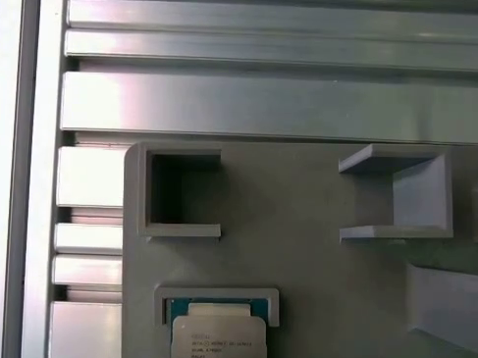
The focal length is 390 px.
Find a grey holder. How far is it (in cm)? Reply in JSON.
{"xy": [405, 179], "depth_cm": 18.1}
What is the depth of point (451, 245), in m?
0.193
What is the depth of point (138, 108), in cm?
20.0
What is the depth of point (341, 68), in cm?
20.3
